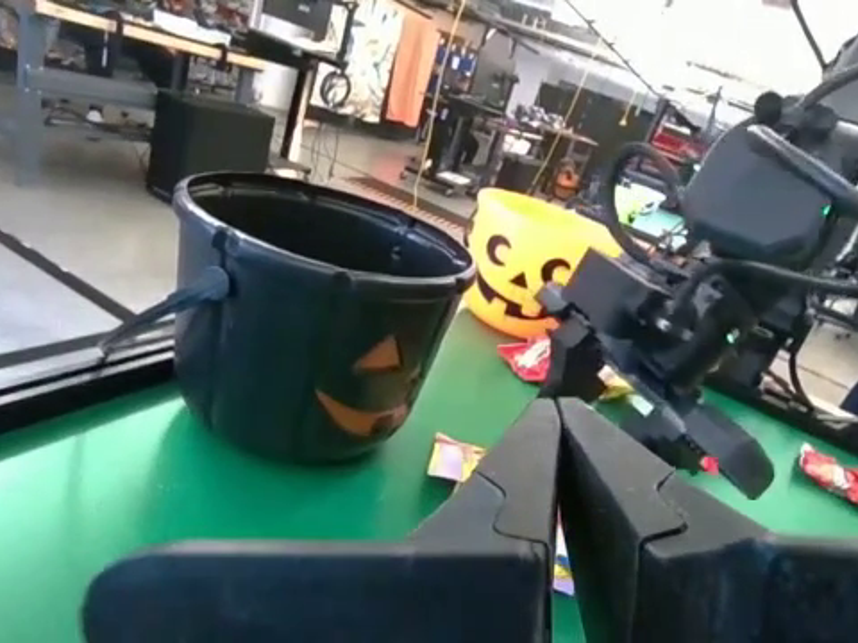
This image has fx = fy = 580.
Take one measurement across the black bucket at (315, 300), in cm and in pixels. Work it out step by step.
True size ~ 14.3 cm
Edges: (180, 263), (425, 377)
Size in pixels = sqrt((425 - 180)**2 + (377 - 263)**2) = 270 px
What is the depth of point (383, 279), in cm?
27.8
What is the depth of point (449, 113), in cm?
458.4
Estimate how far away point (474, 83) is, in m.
4.56
